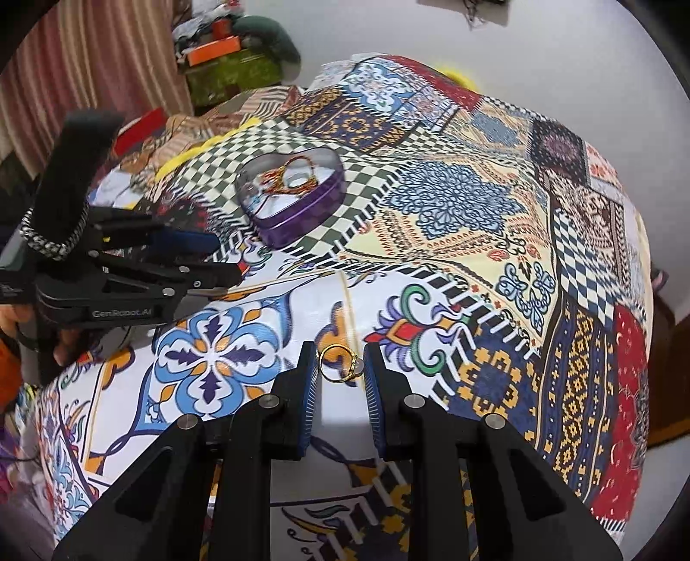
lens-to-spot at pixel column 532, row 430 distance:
10 centimetres.
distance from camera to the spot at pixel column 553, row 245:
19 centimetres.
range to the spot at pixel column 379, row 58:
42 centimetres.
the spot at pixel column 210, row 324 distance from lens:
13 centimetres.
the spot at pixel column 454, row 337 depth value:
13 centimetres.
